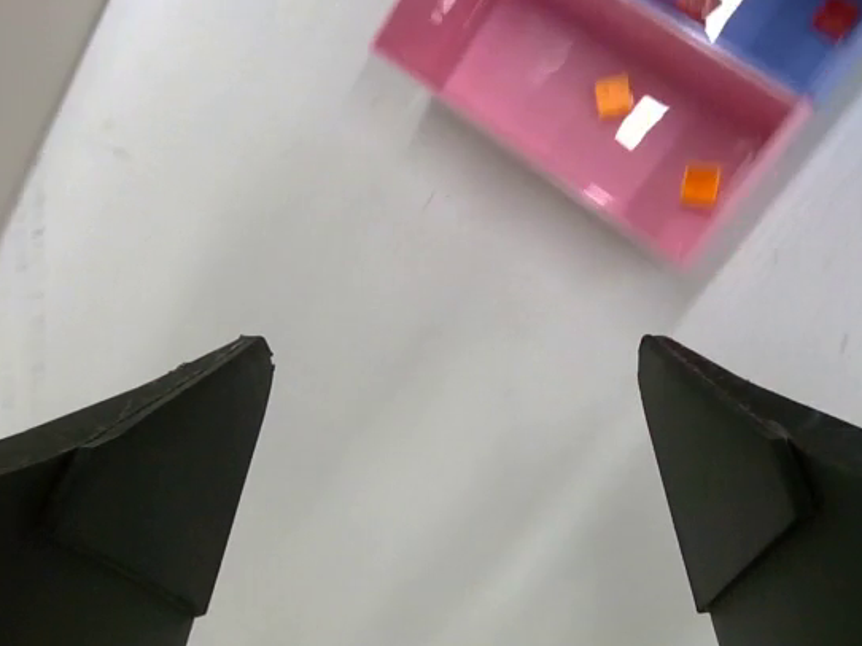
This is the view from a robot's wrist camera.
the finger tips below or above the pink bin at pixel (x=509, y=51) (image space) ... below
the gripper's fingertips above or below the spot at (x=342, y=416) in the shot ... above
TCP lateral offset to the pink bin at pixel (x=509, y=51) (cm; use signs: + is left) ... -2.5
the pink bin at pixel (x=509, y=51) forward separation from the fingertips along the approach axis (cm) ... 21.5
